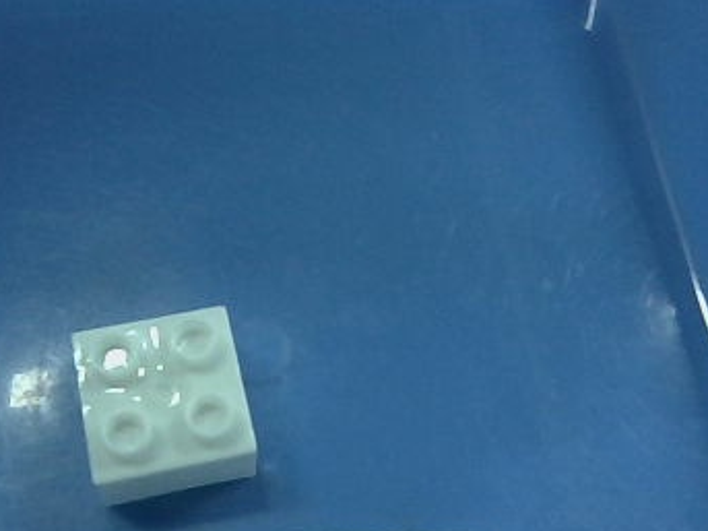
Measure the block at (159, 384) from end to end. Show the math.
Physical size ≈ 3.5 cm
Edge pixels: (148, 321), (179, 489)
Size in pixels = √((179 − 148)² + (489 − 321)²) = 171 px
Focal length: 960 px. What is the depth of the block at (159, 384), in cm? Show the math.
Depth = focal length × physical size ÷ size in pixels = 960 × 3.5 ÷ 171 = 19.6 cm
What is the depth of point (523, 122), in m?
0.250
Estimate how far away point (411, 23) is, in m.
0.260
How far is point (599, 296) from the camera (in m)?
0.230
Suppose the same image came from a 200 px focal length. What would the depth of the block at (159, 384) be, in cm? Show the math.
Depth = focal length × physical size ÷ size in pixels = 200 × 3.5 ÷ 171 = 4.1 cm
